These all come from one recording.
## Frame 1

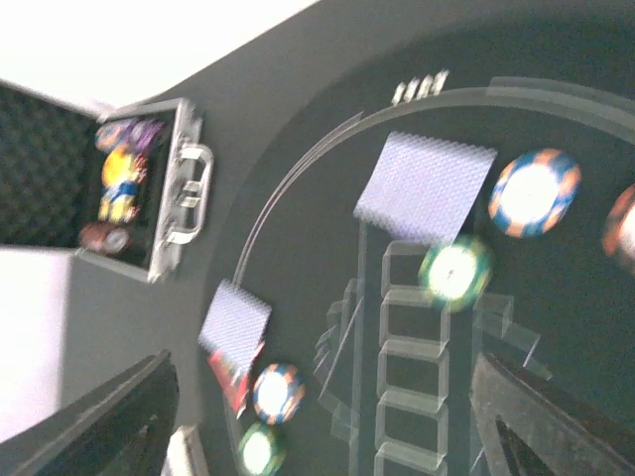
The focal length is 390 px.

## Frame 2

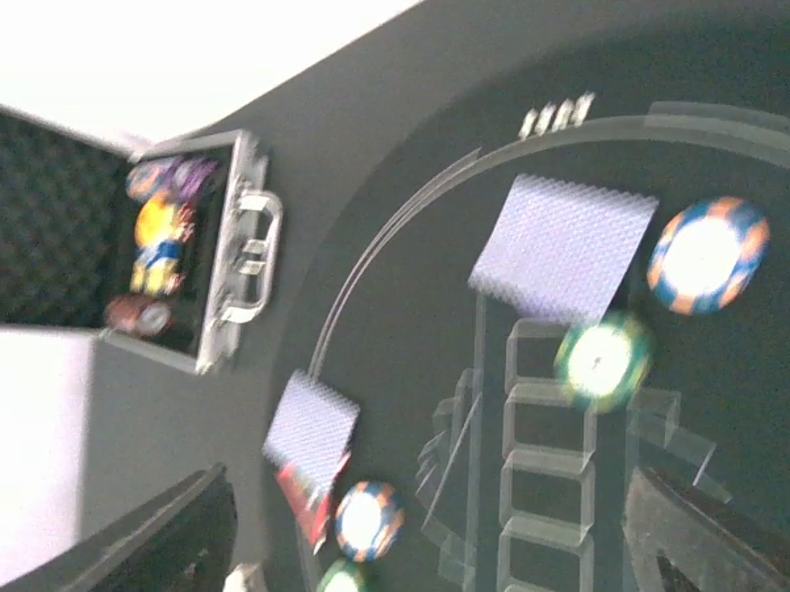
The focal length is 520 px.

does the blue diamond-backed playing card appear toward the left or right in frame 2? right
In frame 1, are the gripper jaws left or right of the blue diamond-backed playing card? left
